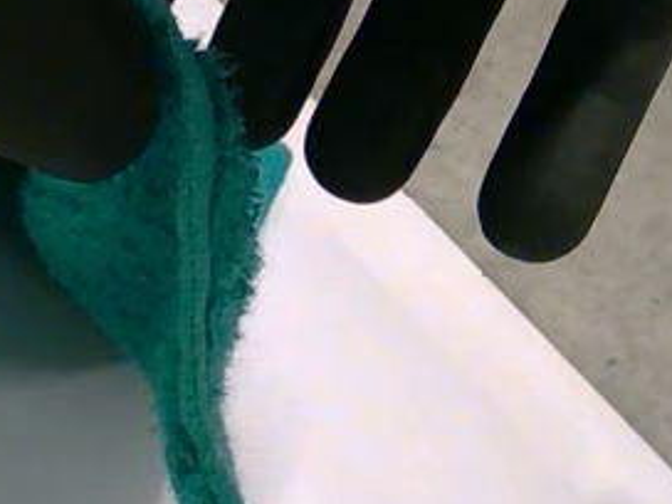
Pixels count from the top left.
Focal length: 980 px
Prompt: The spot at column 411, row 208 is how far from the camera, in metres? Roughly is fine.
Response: 0.60 m

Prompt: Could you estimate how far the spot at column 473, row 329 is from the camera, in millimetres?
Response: 512 mm

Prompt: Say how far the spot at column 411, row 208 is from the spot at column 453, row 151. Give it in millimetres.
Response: 44 mm

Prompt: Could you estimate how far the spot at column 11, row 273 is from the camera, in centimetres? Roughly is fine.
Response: 24 cm

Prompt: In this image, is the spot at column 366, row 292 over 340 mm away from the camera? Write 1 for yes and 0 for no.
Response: 1

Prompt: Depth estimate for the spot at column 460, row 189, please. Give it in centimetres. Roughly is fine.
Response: 61 cm

